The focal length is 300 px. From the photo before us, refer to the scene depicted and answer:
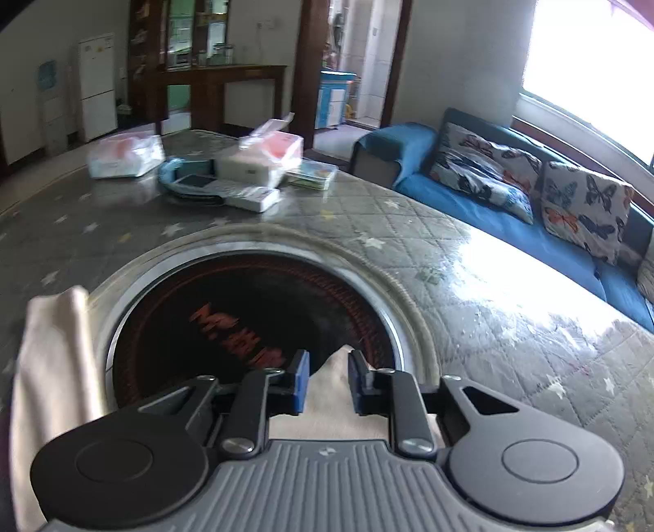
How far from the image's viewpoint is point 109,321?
8.59 inches

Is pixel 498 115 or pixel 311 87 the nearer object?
pixel 498 115

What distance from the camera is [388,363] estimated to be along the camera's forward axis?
0.227 meters

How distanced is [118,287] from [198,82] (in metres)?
2.170

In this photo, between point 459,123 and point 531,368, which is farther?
point 459,123

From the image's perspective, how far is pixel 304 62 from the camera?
1.925 meters

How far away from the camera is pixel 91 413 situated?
150 mm

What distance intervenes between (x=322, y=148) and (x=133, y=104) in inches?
121.79

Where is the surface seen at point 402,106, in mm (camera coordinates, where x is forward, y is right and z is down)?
(1741, 505, -1185)

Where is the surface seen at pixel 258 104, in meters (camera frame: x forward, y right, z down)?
(2.231, -0.585, -1.525)

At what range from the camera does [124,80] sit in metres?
2.896

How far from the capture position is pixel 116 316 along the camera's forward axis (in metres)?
0.223

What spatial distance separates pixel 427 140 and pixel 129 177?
4.789 ft

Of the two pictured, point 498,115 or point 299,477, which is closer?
point 299,477

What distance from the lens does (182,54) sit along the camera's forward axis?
3.049m

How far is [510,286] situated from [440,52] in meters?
1.889

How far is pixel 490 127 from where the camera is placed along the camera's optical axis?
142.5 centimetres

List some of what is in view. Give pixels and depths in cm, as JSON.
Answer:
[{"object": "garment", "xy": [331, 393], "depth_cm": 19.6}, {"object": "cooktop", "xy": [254, 327], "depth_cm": 24.0}, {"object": "table", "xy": [408, 254], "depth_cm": 33.6}]
